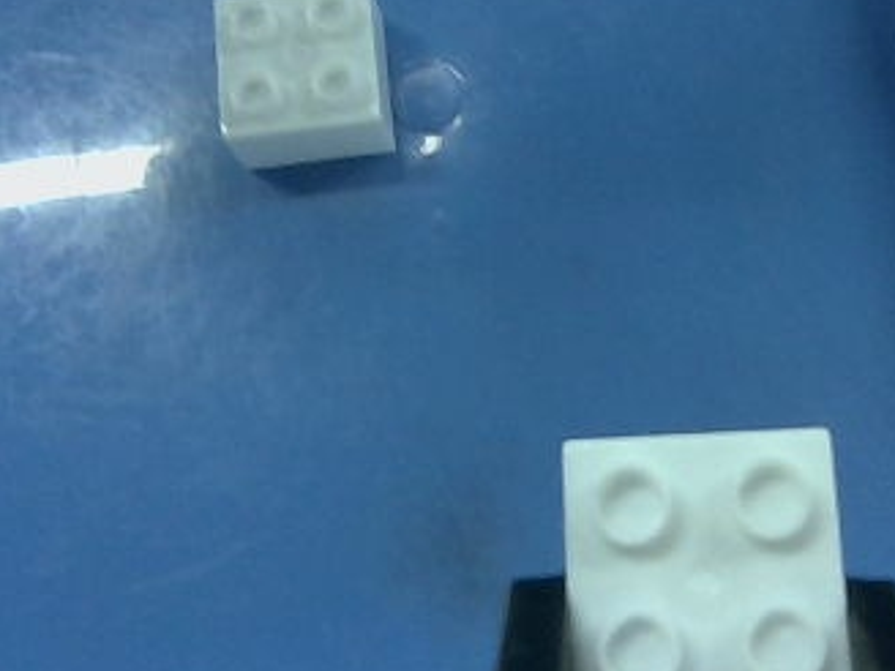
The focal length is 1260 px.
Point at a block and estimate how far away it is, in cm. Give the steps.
Location: (699, 535)
Opposite edges: (569, 585), (842, 571)
Size in the image = √((842 − 569)² + (585 − 571)²) = 273 px
Real size ≈ 3.1 cm
Distance from the camera = focal length × real size / size in the image = 1260 × 3.1 / 273 = 14.3 cm
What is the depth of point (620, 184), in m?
0.266
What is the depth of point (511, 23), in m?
0.278
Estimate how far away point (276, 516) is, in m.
0.245
